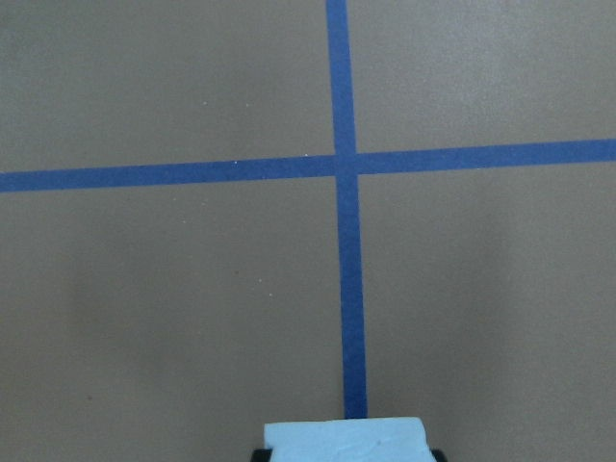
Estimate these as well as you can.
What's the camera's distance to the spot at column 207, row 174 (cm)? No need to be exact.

Roughly 21 centimetres from the viewpoint.

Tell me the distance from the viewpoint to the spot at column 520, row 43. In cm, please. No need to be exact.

About 20 centimetres from the camera.

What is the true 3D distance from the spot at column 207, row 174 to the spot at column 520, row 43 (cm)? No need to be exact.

Best guess: 16 centimetres.

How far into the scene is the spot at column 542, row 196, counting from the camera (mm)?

About 195 millimetres.

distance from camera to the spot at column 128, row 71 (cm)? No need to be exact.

I'd estimate 22 centimetres.

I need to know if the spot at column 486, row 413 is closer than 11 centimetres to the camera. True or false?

false

